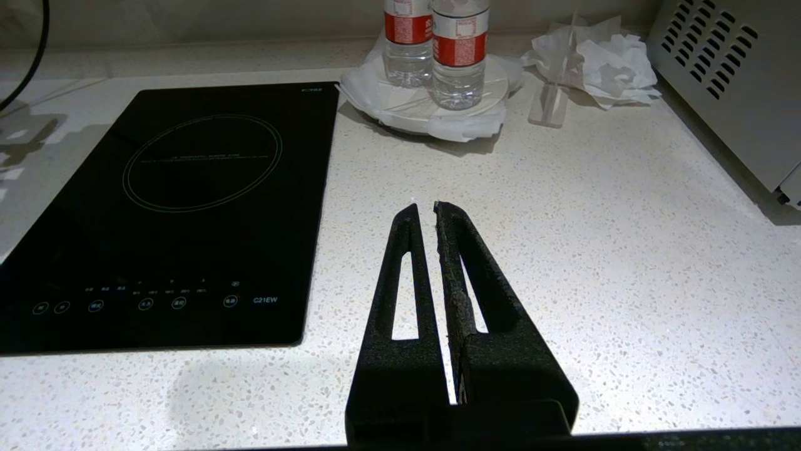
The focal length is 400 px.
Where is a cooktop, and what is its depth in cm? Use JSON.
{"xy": [159, 260], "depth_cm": 39.7}
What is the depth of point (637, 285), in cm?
36.8
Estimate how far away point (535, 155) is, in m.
0.49
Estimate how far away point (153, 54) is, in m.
0.64
